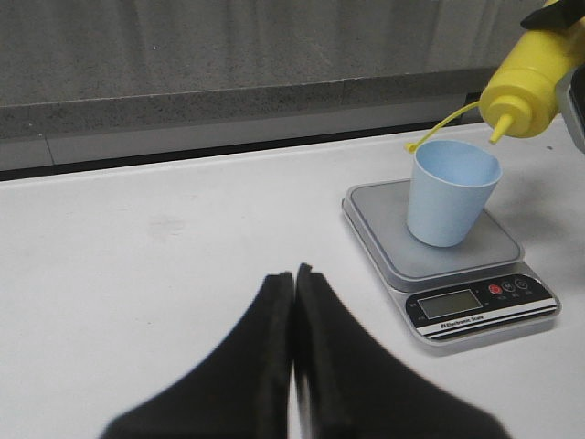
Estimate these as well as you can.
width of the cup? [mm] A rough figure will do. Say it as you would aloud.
seventy millimetres
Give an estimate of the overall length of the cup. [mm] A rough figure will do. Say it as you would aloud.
one hundred one millimetres
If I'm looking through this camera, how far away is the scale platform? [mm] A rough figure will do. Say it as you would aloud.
four hundred sixteen millimetres
